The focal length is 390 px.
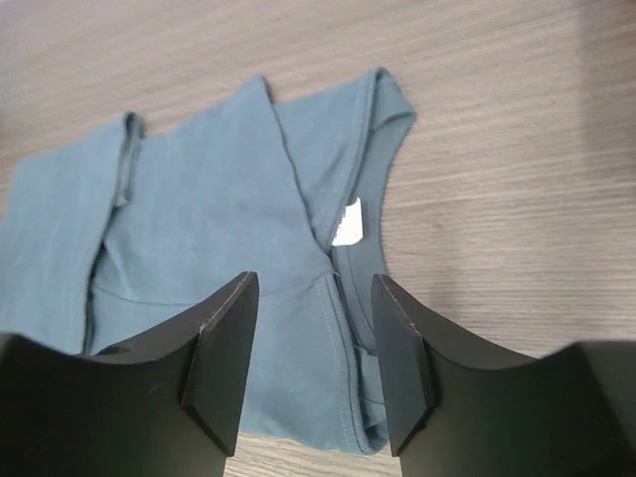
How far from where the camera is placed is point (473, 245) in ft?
0.70

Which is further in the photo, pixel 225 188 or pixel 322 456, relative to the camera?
pixel 225 188

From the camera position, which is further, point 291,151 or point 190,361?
point 291,151

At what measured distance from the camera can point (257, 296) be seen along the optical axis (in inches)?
5.80

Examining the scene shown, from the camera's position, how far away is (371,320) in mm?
227

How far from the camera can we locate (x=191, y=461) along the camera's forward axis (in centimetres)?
8.0

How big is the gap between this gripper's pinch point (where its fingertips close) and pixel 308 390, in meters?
0.11

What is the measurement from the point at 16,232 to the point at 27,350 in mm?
487

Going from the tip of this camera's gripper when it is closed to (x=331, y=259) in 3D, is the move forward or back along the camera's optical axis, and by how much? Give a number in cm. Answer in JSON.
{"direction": "forward", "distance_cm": 10.1}

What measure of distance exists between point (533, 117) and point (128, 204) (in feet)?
1.06

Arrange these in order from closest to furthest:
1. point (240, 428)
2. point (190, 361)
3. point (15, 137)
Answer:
point (190, 361), point (240, 428), point (15, 137)

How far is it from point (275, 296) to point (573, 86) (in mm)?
215

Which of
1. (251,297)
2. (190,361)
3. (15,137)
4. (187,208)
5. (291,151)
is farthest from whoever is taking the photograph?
(15,137)

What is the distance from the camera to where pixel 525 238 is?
8.03 inches

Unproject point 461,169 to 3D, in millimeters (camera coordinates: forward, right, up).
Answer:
(228, 83, 40)

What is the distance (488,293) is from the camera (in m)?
0.20

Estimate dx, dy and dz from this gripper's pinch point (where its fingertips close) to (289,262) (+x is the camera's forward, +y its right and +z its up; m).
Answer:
(0.112, -0.017, 0.001)

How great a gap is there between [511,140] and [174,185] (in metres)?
0.26

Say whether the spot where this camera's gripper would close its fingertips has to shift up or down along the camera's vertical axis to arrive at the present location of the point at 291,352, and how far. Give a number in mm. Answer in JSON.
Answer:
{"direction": "down", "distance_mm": 54}

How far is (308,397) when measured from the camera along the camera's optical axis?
23.1cm

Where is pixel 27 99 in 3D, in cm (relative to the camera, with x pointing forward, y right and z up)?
(49.2, -37.3, 17.7)

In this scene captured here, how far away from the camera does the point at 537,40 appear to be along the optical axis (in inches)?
9.02

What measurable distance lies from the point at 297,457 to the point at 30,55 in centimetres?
61.4

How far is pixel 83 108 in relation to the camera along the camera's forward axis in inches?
16.76

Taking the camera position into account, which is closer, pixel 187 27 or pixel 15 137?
pixel 187 27

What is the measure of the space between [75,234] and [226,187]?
180mm

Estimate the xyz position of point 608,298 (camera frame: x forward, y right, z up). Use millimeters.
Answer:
(182, 137, -29)
